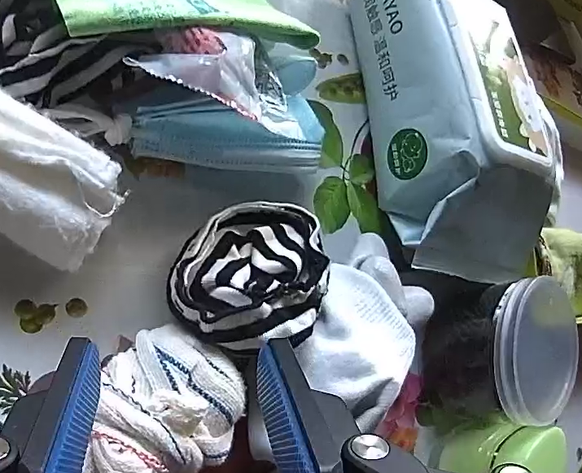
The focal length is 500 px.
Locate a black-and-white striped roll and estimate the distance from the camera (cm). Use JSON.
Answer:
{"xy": [247, 274], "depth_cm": 17.2}

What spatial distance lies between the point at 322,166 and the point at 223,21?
0.301ft

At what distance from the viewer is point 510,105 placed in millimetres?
222

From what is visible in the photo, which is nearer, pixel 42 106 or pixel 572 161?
pixel 42 106

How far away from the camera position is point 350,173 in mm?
245

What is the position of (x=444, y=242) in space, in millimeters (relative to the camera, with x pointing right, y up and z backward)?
(71, -3, -223)

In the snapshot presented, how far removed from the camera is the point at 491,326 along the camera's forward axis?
0.215 meters

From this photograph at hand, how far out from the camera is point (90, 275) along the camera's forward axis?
170 millimetres

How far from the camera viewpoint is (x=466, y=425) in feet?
0.777

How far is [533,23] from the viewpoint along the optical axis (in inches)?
16.17

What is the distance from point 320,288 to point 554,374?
0.137 m

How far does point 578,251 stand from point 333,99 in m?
0.185

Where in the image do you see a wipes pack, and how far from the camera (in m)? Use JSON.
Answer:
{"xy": [446, 111], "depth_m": 0.215}

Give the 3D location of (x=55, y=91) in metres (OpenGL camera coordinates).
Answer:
(-0.084, 0.054, -0.162)

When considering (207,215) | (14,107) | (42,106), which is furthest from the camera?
(207,215)

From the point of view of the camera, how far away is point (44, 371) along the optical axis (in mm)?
154

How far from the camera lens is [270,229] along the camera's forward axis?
0.197 m

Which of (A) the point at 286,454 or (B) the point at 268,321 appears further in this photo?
(B) the point at 268,321

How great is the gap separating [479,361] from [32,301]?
192mm

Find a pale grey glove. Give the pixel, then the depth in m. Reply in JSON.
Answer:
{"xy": [365, 338], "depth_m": 0.178}
